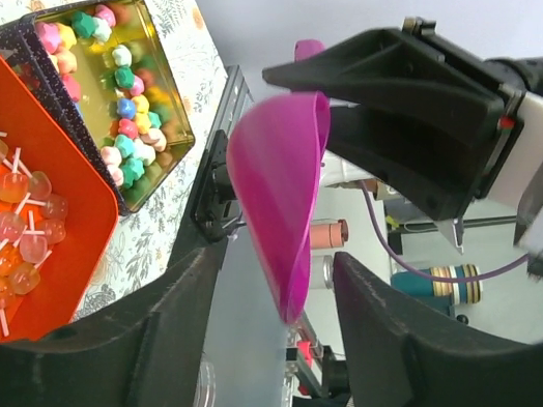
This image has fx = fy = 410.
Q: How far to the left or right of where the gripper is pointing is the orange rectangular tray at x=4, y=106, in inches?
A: left by 7.2 inches
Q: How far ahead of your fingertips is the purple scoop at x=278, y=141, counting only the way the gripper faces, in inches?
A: 1.9 inches
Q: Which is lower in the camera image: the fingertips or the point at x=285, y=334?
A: the point at x=285, y=334
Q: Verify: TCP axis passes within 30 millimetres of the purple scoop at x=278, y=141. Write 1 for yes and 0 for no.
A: 1
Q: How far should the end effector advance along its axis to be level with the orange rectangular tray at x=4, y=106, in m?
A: 0.144 metres
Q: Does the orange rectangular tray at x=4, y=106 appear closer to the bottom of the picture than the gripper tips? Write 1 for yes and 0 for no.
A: 0
